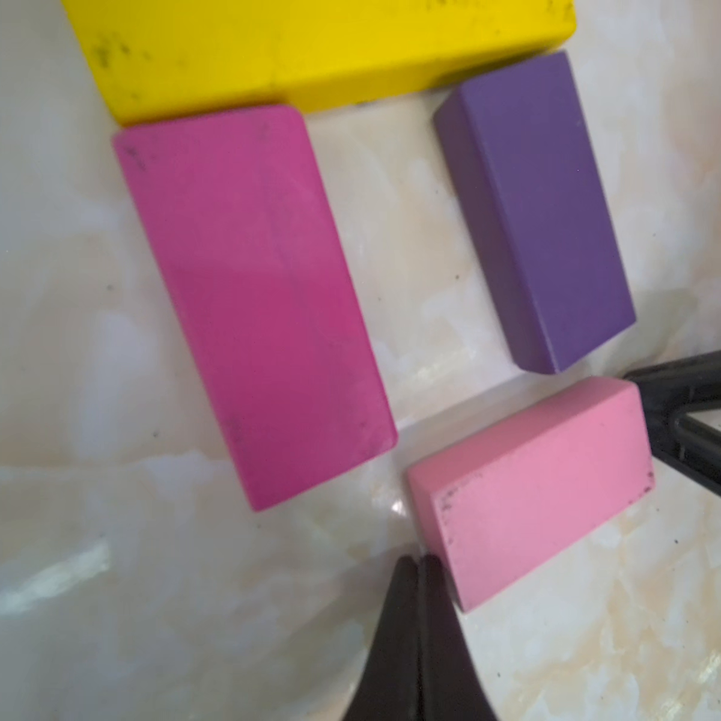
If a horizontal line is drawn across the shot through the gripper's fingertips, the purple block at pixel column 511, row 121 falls above it.
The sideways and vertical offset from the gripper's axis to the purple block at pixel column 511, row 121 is 0.7 inches right and 3.5 inches up.
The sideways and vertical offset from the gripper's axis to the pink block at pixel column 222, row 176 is 1.2 inches left and 3.2 inches up.
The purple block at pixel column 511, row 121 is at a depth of 3.2 inches.
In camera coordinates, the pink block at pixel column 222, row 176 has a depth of 2.5 inches.
